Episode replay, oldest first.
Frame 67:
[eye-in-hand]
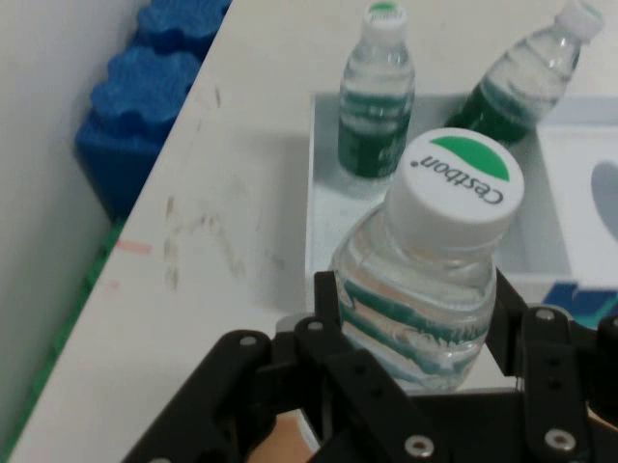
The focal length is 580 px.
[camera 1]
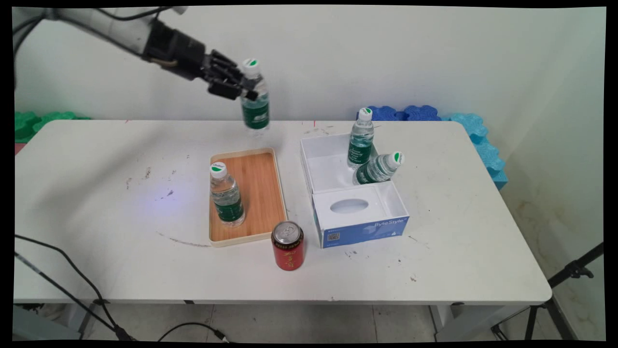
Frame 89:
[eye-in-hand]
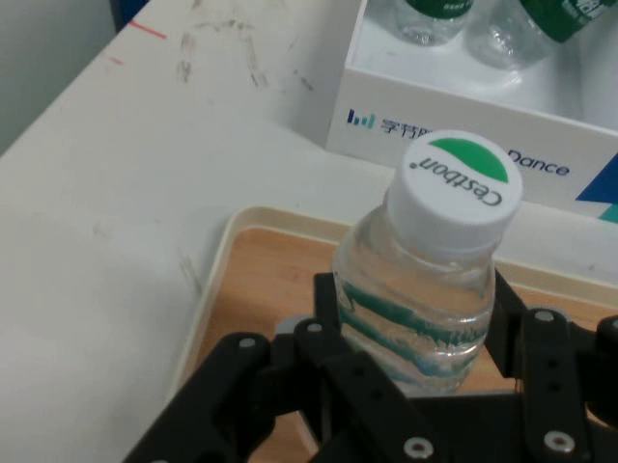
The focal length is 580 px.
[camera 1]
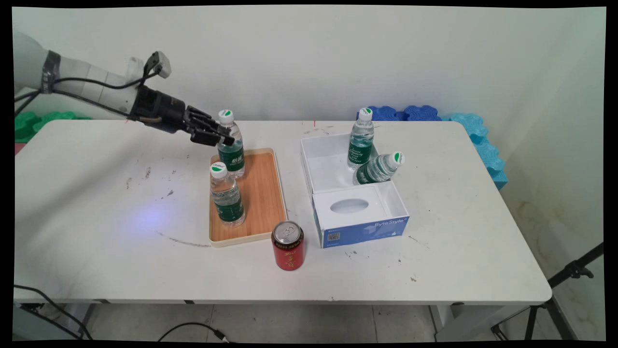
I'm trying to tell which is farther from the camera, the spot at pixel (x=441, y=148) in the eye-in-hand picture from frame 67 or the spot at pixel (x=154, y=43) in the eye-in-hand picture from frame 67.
The spot at pixel (x=154, y=43) in the eye-in-hand picture from frame 67, I'd say.
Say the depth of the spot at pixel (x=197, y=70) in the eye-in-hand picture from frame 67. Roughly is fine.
That's 0.71 metres.
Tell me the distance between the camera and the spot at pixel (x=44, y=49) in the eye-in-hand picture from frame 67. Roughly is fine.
I'd estimate 0.64 metres.
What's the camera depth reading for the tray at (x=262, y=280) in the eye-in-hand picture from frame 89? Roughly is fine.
It's roughly 0.36 metres from the lens.
